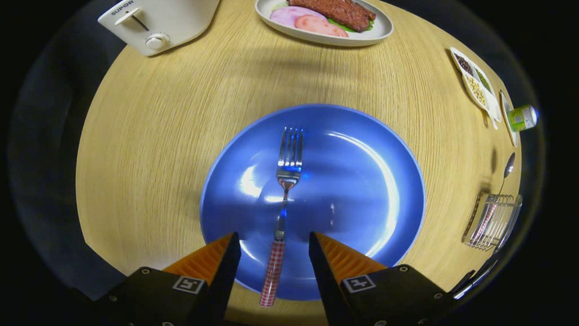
Could you estimate how far pixel (135, 89) is from the camera?
7.5 inches.
is there a fork here
True or false?
True.
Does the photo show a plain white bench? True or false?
False.
